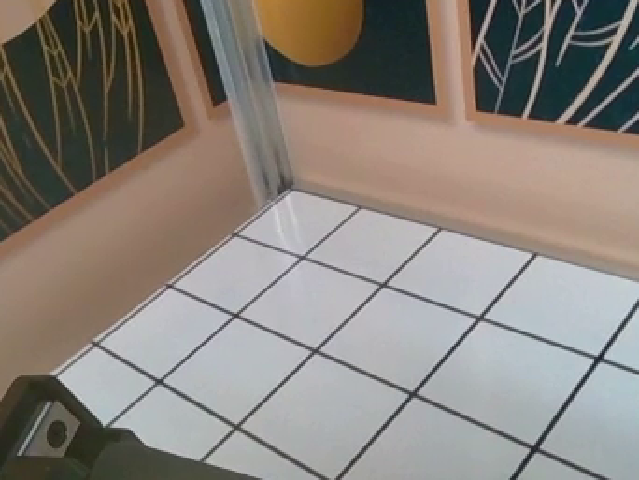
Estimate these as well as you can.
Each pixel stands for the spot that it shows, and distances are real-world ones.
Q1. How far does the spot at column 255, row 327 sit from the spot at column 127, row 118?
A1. 0.262 m

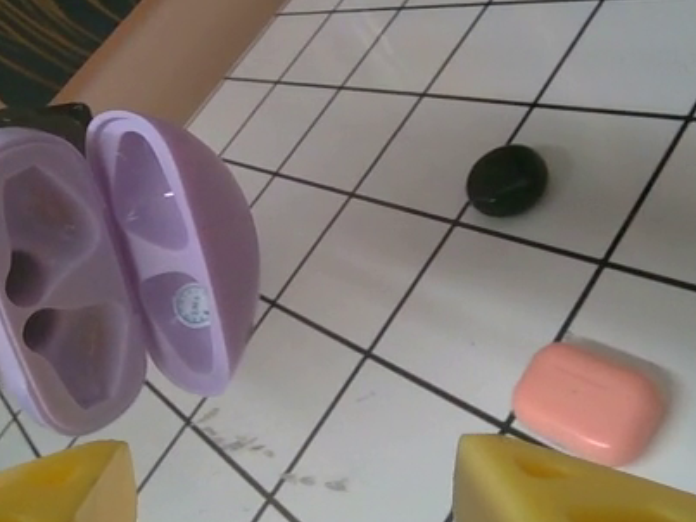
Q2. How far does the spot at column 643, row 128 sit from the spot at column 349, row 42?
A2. 0.321 m

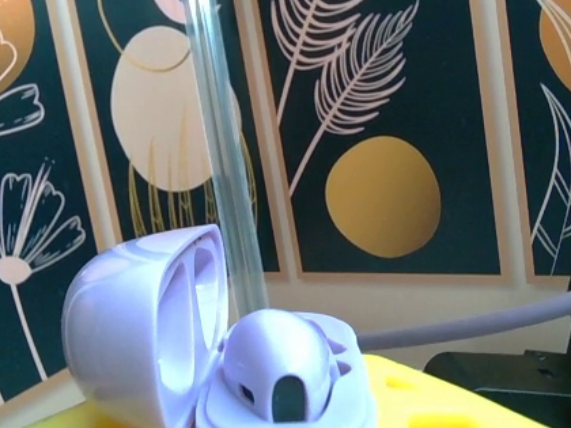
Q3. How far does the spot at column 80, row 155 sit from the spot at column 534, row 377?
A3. 0.591 m

